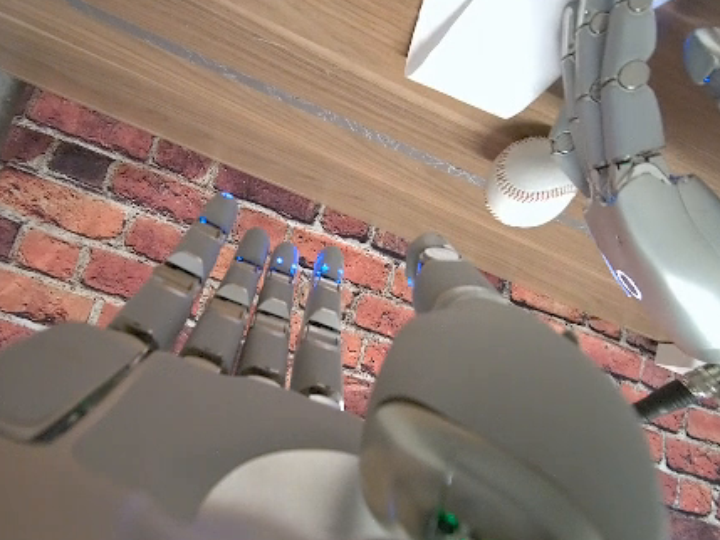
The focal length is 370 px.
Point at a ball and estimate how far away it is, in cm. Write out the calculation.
Position in the image: (534, 183)
Edge pixels: (505, 149), (545, 222)
Span in pixels = √((545 − 505)² + (222 − 149)²) = 83 px
Physical span ≈ 6.9 cm
Depth = focal length × physical span / span in pixels = 370 × 6.9 / 83 = 30.8 cm
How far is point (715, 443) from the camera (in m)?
0.808
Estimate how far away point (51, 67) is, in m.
0.503
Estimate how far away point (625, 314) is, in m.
0.696
